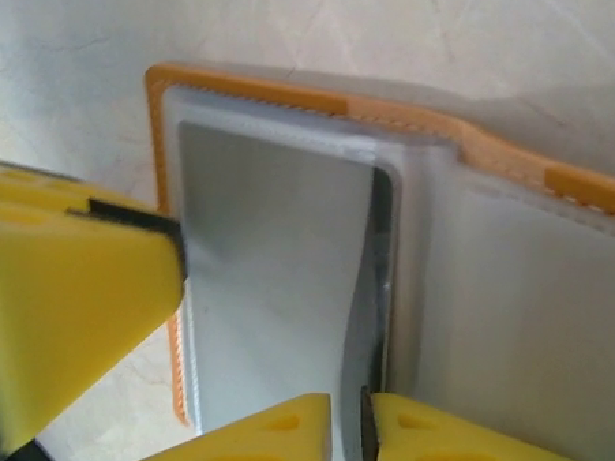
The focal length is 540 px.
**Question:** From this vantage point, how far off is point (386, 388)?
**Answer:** About 85 mm

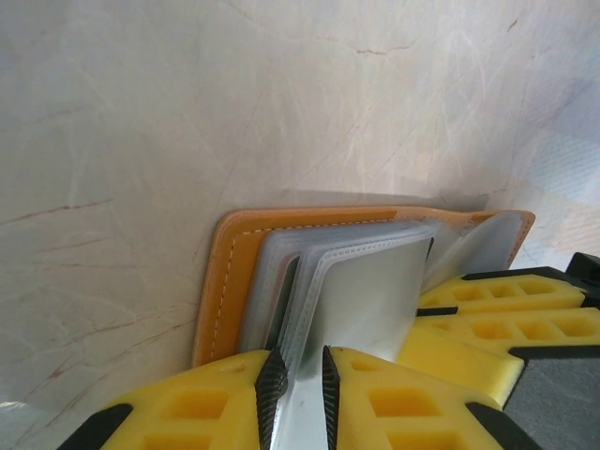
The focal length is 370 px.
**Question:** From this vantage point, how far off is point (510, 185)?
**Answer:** About 165 mm

